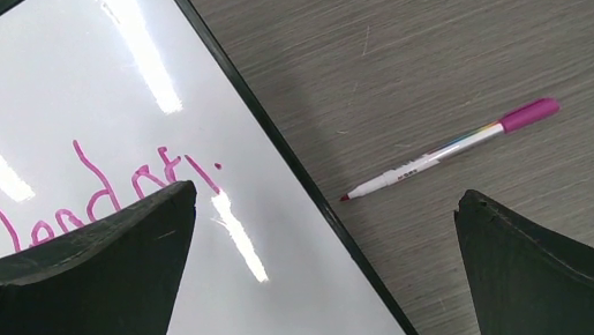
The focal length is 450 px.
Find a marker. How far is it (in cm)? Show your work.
Pixel: (541, 109)
Endpoints: (341, 198), (557, 101)
Size in the image = sqrt((557 - 341)^2 + (198 - 101)^2) = 237 px
Real size: about 16.9 cm
Distance = focal length * real size / size in the image = 450 * 16.9 / 237 = 32.1 cm
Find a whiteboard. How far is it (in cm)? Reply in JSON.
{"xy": [103, 97], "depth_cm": 20.0}
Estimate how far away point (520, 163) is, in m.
0.321
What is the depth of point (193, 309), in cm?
22.3
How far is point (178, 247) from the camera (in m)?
0.135
